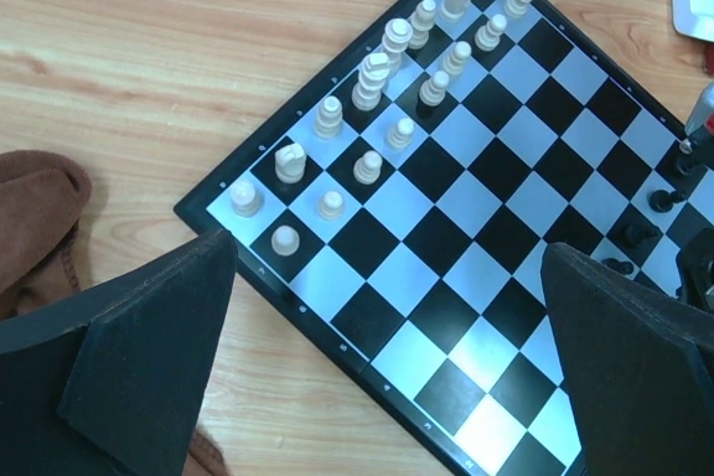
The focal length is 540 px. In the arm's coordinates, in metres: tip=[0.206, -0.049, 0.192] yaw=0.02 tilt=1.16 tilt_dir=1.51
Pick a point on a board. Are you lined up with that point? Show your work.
Board: at (500, 203)
Going straight down, the gripper lands at: (336, 293)
Gap right in the picture ≈ 0.100 m
Gap up in the picture ≈ 0.059 m
Picture right, in the arm's axes = (cos(yaw), sin(yaw)) = (cos(0.02), sin(0.02)) = (1.000, 0.020)
Picture up, in the arm's axes = (-sin(yaw), cos(yaw)) = (-0.020, 1.000)
Move = gap right × picture right + gap up × picture up = 0.100 × (1.000, 0.020) + 0.059 × (-0.020, 1.000) = (0.099, 0.061) m
Target = tip + move = (0.206, -0.049) + (0.099, 0.061) = (0.305, 0.012) m
Distance to move = √(0.099² + 0.061²) = 0.116 m
Lined up (within 0.02 m)? 0.116 ≥ 0.02, so no
